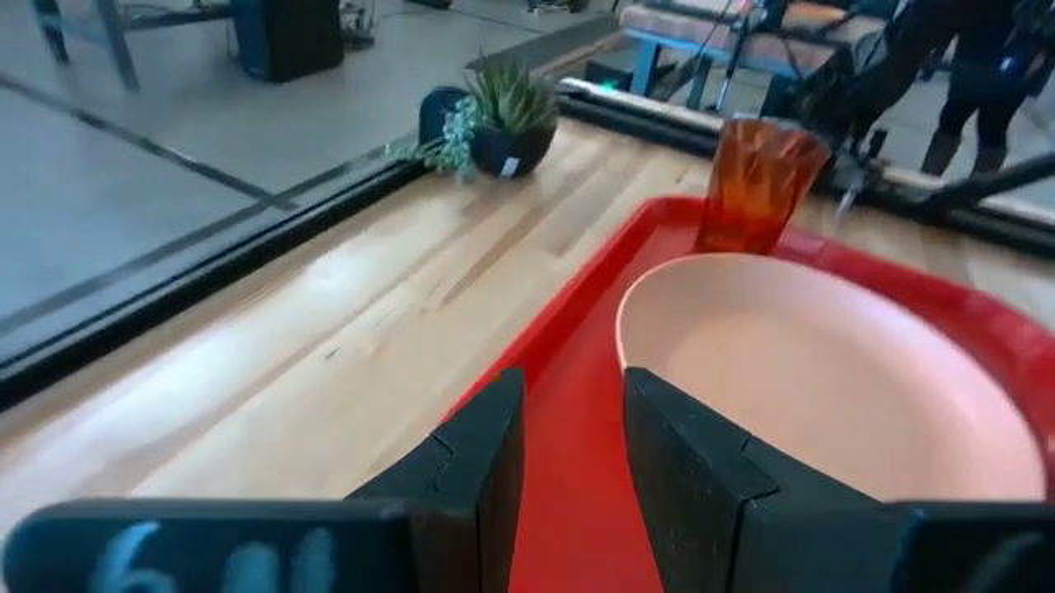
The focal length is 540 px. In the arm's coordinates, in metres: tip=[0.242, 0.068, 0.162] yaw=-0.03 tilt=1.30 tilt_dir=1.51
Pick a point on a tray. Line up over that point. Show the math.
Tray: at (584, 552)
Spot straight below the gripper: below the image
Offset right in the image ≈ 0.037 m
Offset up in the image ≈ 0.065 m
Image right, in the arm's axes = (cos(yaw), sin(yaw)) = (cos(-0.03), sin(-0.03)) = (1.000, -0.030)
Image up, in the arm's axes = (-sin(yaw), cos(yaw)) = (0.030, 1.000)
Move = offset right × image right + offset up × image up = 0.037 × (1.000, -0.030) + 0.065 × (0.030, 1.000) = (0.039, 0.064) m
Goal = tip + move = (0.242, 0.068) + (0.039, 0.064) = (0.281, 0.132) m
Distance to move = √(0.039² + 0.064²) = 0.075 m
Lined up already (within 0.02 m)? 0.075 ≥ 0.02, so no
